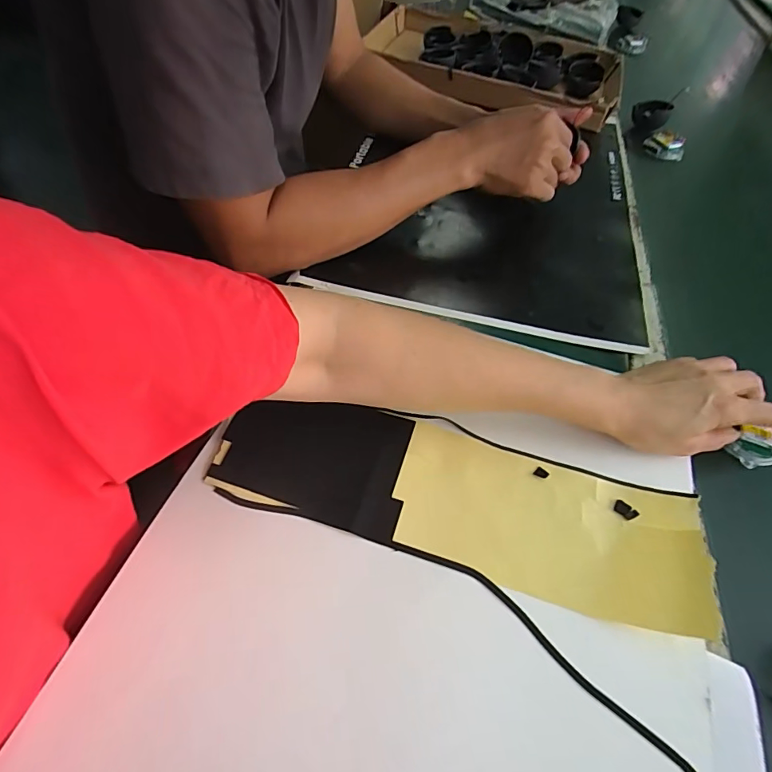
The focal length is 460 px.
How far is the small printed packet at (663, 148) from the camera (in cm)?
74.7
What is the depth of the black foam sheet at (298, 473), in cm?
35.4
